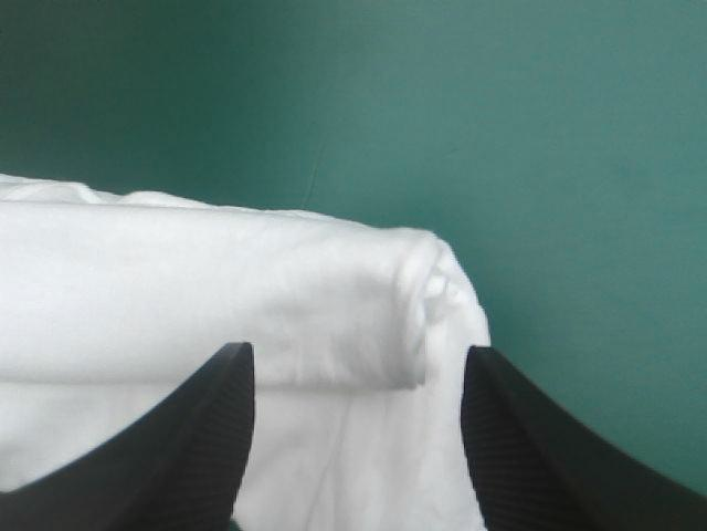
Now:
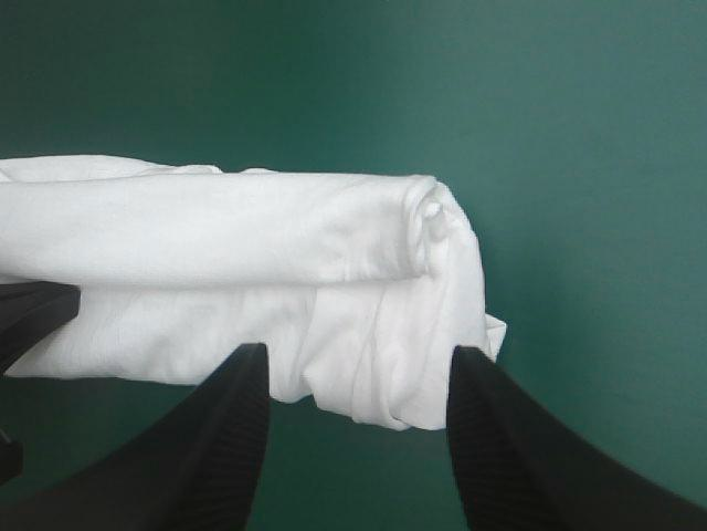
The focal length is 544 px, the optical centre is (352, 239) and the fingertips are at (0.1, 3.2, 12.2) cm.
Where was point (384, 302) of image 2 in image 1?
[353, 410]
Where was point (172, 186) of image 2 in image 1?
[12, 222]
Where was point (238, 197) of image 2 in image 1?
[124, 246]
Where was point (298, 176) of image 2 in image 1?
[219, 216]
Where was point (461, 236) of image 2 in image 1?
[465, 316]
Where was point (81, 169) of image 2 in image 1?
out of view
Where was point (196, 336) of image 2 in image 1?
[63, 442]
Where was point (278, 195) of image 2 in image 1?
[189, 247]
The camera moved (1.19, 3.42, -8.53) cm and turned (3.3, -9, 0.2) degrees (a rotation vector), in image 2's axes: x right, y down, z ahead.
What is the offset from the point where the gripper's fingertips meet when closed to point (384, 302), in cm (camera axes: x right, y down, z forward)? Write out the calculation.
Match in image 1: (353, 410)
Lens distortion: small
With the camera's turn undone = (353, 410) rotated by (-3.3, 9, -0.2) degrees = (441, 447)
Disparity in y = 447 - 302 = 145 px
Pixels from centre = 447 - 239 = 208 px
Depth = (focal length * move down - pixels from centre * move ahead) / disparity = (544 * 3.42 - 208 * (-8.53)) / 145 = (1860.48 - (-1774.24)) / 145 = 3634.72 / 145 = 25.1 cm
Right of the camera = (x - centre x) * depth / focal length = (384 - 352) * 25.1 / 544 = 1.5 cm
Down from the camera = (y - centre y) * depth / focal length = (302 - 239) * 25.1 / 544 = 2.9 cm
Offset = (right, down, depth) - fingertips = (1.5, 2.9, 25.1) - (0.1, 3.2, 12.2) = (1.4, -0.3, 12.9) cm
If I closed now, would that point be between the fingertips? no
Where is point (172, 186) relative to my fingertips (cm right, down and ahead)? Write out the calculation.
Match in image 1: (12, 222)
Lens distortion: small
With the camera's turn undone = (12, 222) rotated by (-3.3, 9, -0.2) degrees = (121, 254)
Disparity in y = 254 - 186 = 68 px
Pixels from centre = 254 - 239 = 15 px
Depth = (focal length * move down - pixels from centre * move ahead) / disparity = (544 * 3.42 - 15 * (-8.53)) / 68 = (1860.48 - (-127.95)) / 68 = 1988.43 / 68 = 29.2 cm
Right of the camera = (x - centre x) * depth / focal length = (172 - 352) * 29.2 / 544 = -9.7 cm
Down from the camera = (y - centre y) * depth / focal length = (186 - 239) * 29.2 / 544 = -2.8 cm
Offset = (right, down, depth) - fingertips = (-9.7, -2.8, 29.2) - (0.1, 3.2, 12.2) = (-9.8, -6.0, 17.0) cm
If I closed now, would that point be between the fingertips? no
